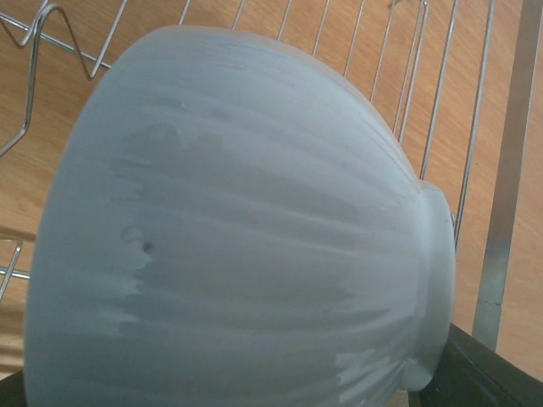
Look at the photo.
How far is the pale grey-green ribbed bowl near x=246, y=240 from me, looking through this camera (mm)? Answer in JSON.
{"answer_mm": 62}
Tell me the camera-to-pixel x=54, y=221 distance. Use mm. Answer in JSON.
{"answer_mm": 60}
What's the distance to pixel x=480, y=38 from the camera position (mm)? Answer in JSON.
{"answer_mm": 403}
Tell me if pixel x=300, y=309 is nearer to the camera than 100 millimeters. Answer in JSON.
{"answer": true}
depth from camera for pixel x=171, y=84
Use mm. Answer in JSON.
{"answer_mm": 68}
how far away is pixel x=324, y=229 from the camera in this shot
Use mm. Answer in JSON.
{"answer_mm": 67}
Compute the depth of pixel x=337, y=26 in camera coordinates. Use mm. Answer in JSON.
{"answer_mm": 290}
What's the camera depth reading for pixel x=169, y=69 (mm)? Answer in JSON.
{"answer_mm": 70}
